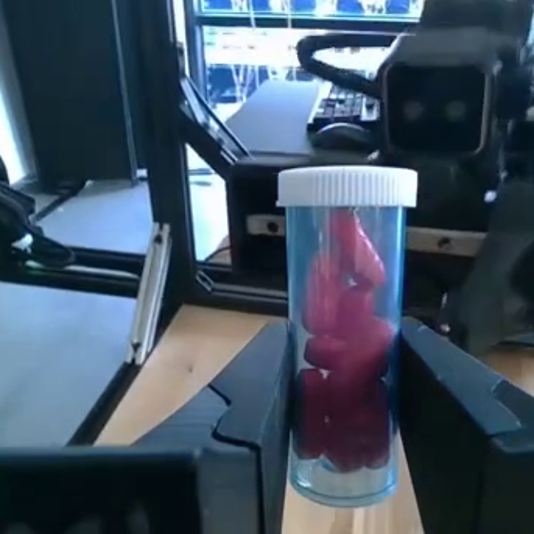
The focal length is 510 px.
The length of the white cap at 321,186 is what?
2.6 cm
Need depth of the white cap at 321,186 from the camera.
9.1 cm
